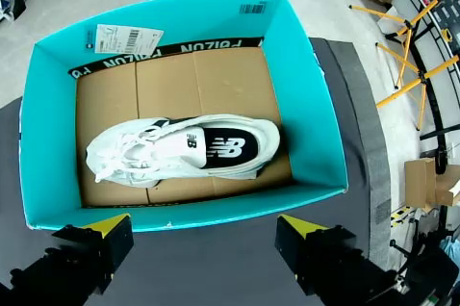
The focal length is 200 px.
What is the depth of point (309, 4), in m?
1.337
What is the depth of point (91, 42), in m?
0.266
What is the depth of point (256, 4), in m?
0.243
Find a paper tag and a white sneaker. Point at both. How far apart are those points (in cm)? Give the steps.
Paper tag: at (115, 39), depth ≈ 27.7 cm
White sneaker: at (138, 152), depth ≈ 25.7 cm
Offset across the image ≈ 19.2 cm
Depth offset = 27.7 − 25.7 = 2.0 cm
Distance = √(offset across the image² + depth offset²) = √(19.2² + 2.0²) = 19.3 cm
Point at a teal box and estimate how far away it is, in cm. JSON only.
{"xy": [65, 57], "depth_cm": 27.8}
